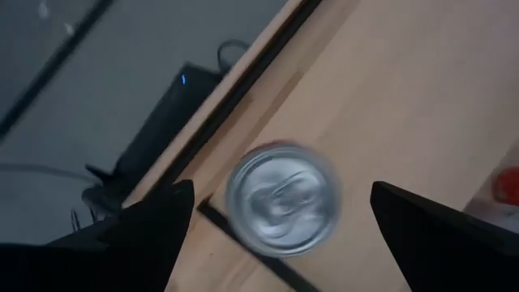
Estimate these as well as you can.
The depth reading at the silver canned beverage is 0.130 metres.
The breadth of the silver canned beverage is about 0.057 metres.
